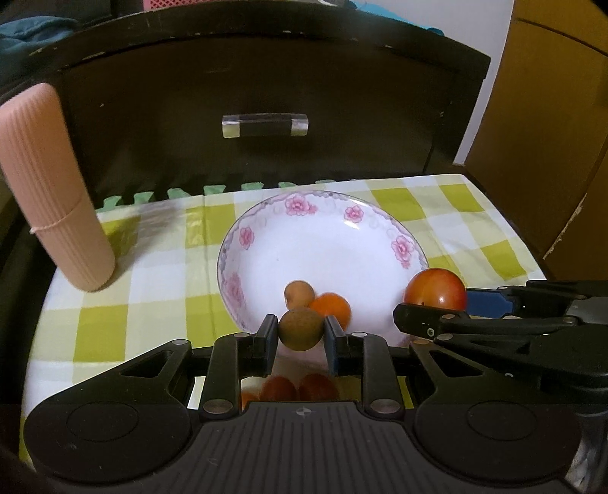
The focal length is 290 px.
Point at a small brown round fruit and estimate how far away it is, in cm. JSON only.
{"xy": [300, 326], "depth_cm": 14.2}
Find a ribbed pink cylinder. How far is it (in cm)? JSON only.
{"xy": [70, 235], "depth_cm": 16.5}
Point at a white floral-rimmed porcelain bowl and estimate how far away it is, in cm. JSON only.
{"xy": [334, 241], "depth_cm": 28.1}
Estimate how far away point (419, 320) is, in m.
0.149
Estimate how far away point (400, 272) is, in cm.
25.4
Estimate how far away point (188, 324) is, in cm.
21.7
